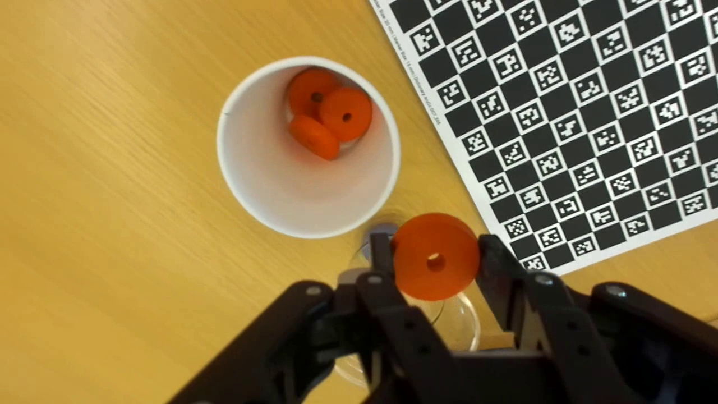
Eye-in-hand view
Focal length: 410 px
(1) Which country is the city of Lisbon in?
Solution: Portugal
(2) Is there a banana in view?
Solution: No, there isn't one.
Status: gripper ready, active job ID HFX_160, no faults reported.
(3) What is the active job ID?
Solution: HFX_160
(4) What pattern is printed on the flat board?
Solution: It has a black and white checkerboard with small square codes in the white squares.
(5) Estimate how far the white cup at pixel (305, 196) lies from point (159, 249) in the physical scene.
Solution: 18.4 centimetres
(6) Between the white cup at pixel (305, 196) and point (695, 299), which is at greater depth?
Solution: point (695, 299)
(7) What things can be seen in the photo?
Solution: White cup, orange discs, clear object, patterned board, black gripper, wooden surface
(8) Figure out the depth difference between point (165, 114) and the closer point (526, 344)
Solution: 18.5 centimetres
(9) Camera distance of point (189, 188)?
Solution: 32.7 centimetres
